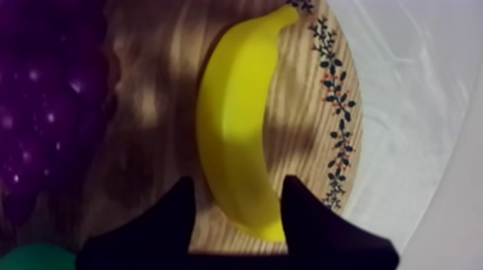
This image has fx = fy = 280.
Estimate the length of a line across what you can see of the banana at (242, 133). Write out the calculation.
True size ≈ 11.1 cm
Edge pixels: (237, 226), (250, 19)
Size in pixels = √((250 − 237)² + (226 − 19)²) = 207 px
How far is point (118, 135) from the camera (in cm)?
13.4
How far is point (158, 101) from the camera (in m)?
0.14
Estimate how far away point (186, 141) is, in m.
0.15
